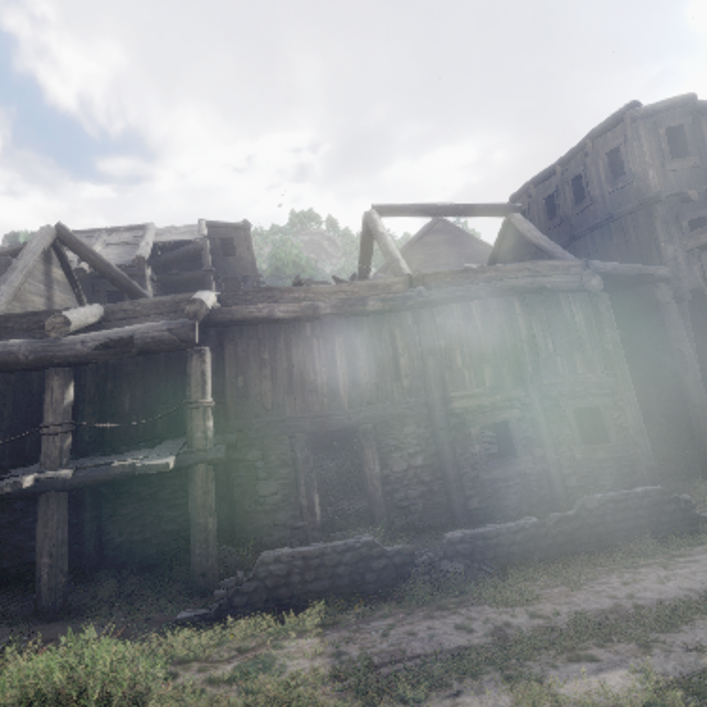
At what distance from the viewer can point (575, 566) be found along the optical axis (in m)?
9.79

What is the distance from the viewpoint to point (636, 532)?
11.0 meters

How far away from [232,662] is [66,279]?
14.8 meters

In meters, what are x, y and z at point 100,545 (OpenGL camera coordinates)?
(-4.82, -3.65, -13.09)

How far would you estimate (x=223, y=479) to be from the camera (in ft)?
44.0

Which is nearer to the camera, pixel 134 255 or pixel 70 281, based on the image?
pixel 70 281

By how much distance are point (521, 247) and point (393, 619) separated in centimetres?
1315

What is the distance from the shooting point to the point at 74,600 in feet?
37.9

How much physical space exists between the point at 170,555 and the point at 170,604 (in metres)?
2.94

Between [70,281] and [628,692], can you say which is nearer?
[628,692]

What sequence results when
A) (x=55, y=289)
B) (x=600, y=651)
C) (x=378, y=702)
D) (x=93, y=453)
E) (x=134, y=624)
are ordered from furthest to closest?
(x=55, y=289) → (x=93, y=453) → (x=134, y=624) → (x=600, y=651) → (x=378, y=702)

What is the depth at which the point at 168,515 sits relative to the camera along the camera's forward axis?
13.4 metres

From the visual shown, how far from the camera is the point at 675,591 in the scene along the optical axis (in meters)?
8.25

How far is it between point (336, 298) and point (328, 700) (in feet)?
28.9

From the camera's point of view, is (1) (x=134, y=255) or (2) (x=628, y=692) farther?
(1) (x=134, y=255)

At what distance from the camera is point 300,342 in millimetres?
13939

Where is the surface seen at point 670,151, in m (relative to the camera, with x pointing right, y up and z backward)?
(10.22, 6.51, -17.71)

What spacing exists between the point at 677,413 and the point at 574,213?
760 centimetres

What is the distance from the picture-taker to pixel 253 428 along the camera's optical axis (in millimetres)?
13578

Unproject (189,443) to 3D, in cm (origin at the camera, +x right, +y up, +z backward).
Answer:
(-280, -151, -1137)

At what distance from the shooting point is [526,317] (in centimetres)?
1456

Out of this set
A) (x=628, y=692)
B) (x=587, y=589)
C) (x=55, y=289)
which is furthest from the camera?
(x=55, y=289)

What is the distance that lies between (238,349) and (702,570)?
969 centimetres
